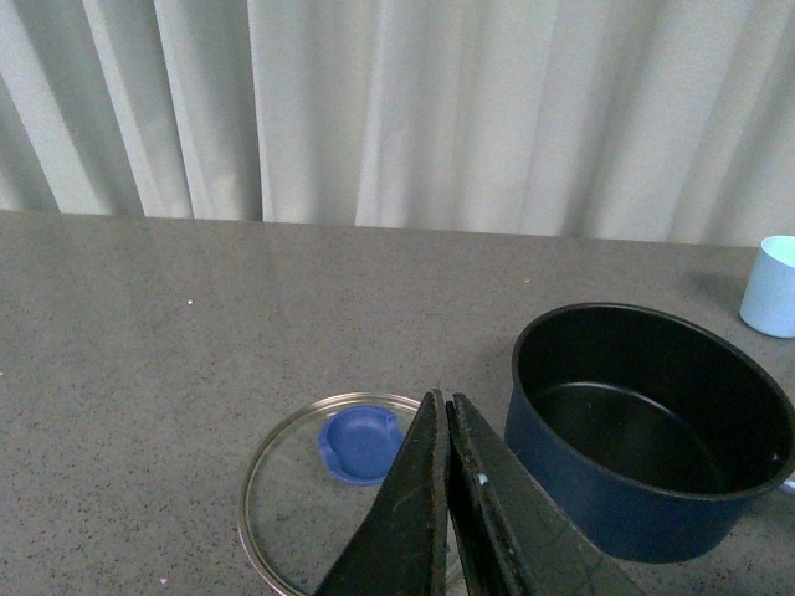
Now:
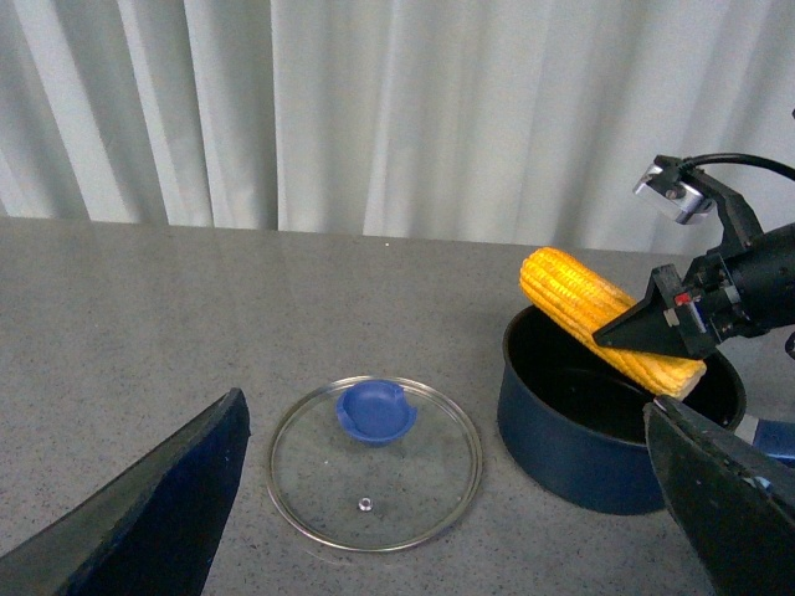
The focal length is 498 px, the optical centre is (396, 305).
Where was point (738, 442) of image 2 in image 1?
on the gripper
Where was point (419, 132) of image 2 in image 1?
[414, 112]
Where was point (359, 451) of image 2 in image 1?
[347, 485]
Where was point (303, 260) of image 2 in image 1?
[289, 255]
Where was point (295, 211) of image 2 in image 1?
[280, 200]
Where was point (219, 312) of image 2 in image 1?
[194, 316]
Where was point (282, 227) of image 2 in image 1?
[267, 218]
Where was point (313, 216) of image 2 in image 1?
[301, 205]
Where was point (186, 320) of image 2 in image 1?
[158, 327]
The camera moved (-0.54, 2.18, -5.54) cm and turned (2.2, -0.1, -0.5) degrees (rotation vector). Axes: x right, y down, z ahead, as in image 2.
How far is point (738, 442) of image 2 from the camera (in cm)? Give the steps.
Match in image 1: it moves with the camera, so can't triangulate
Depth by eye ~ 8.2 cm
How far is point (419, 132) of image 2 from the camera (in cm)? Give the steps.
Match in image 1: (414, 112)
Lens distortion: small
Corrected for the turn = (414, 112) rotated by (-2.2, 0.1, 0.5) degrees = (416, 134)
Parallax in x = 416 - 419 = -3 px, too small to triangulate
Depth by eye ~ 66.3 cm
